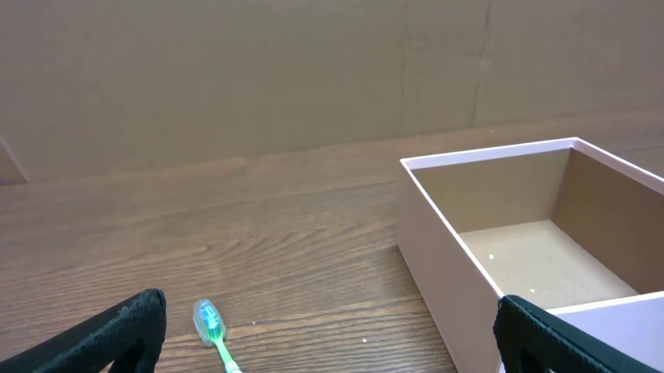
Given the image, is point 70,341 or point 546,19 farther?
point 546,19

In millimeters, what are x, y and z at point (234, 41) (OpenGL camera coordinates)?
(-149, 221, -509)

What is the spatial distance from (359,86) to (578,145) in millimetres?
340

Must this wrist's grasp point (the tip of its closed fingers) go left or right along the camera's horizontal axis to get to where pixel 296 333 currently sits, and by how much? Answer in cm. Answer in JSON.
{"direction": "left", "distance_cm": 3.0}

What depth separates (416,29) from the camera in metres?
0.541

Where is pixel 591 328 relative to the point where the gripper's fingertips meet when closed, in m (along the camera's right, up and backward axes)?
(0.136, -0.040, -0.078)

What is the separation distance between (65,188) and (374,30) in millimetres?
567

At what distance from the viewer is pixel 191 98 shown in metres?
0.542

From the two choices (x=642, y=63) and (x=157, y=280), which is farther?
(x=642, y=63)

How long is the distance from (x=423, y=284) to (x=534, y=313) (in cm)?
22.5

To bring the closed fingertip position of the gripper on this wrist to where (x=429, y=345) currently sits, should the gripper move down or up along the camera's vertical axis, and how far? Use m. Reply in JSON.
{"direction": "down", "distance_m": 0.091}

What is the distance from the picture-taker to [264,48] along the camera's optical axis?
1.706ft

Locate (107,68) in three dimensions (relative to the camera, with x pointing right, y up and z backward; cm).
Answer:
(-34.0, 17.9, -50.2)

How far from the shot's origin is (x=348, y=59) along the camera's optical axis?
0.549 metres

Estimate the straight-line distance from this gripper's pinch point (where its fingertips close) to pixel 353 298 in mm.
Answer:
228

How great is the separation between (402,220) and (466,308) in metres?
0.131

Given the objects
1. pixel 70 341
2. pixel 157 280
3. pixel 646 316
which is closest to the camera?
pixel 70 341

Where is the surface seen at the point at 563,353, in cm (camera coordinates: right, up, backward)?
(4.8, -3.4, -6.9)

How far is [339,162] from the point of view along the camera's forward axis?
562mm

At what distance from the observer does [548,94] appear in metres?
0.641

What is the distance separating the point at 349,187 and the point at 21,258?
0.415 meters

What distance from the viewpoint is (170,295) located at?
1.083ft

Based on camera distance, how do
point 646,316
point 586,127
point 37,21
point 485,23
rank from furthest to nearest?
point 586,127
point 485,23
point 37,21
point 646,316

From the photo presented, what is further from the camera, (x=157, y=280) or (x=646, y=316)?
(x=157, y=280)

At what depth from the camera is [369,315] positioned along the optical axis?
294 millimetres

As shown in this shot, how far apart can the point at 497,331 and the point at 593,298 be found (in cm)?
27.1

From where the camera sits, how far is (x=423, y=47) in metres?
0.558
